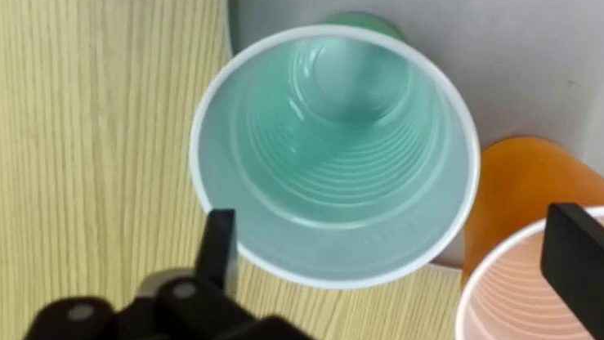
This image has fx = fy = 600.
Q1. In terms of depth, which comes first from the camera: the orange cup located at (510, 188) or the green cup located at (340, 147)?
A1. Going with the orange cup.

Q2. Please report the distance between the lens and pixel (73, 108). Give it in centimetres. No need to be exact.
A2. Around 32 centimetres.

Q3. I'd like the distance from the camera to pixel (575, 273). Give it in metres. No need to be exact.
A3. Close to 0.15 metres.

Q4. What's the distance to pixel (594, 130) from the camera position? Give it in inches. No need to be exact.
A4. Maybe 11 inches.

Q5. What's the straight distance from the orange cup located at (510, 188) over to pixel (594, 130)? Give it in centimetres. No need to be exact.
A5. Looks like 9 centimetres.

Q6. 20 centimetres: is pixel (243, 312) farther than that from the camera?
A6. No.

